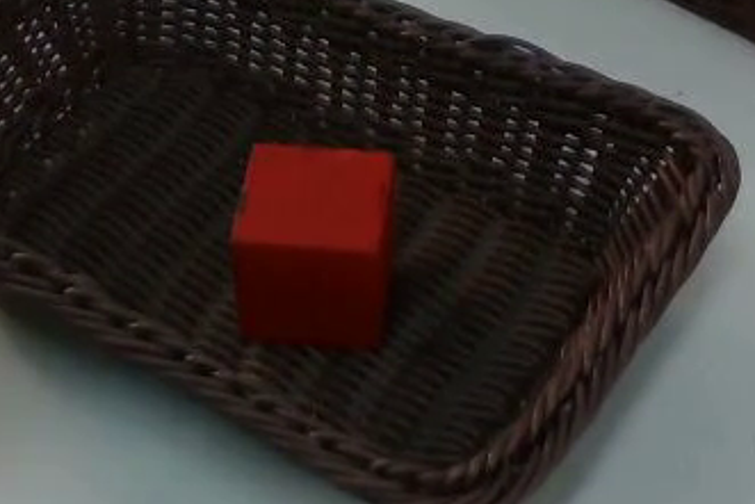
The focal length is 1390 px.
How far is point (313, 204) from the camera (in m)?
0.463
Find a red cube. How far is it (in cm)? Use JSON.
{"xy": [313, 220], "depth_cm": 45.8}
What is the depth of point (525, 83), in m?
0.502
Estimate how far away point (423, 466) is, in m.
0.396
